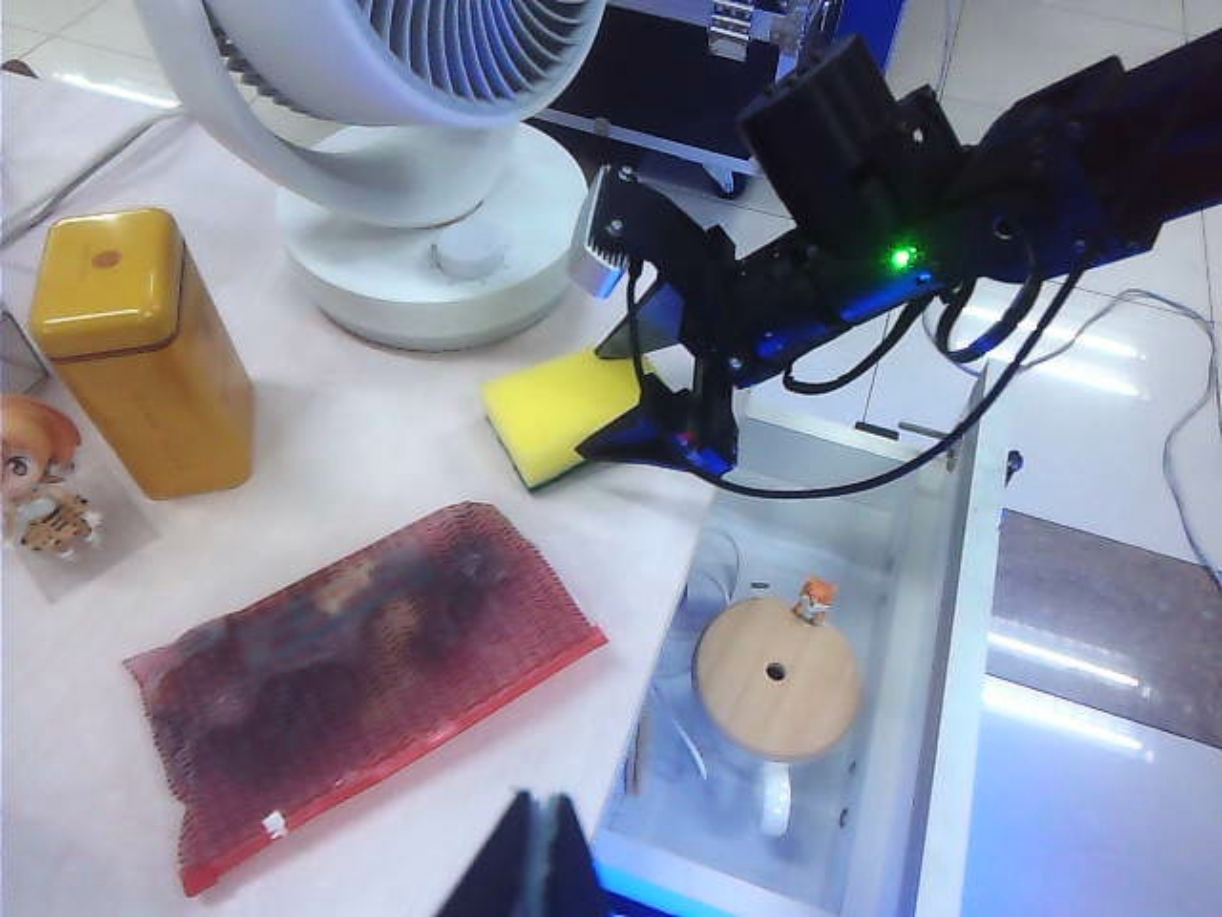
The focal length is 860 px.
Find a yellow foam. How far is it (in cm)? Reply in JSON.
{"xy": [548, 405], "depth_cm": 50.5}
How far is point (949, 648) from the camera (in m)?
0.494
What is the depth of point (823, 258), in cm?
40.0
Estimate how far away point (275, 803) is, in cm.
37.9
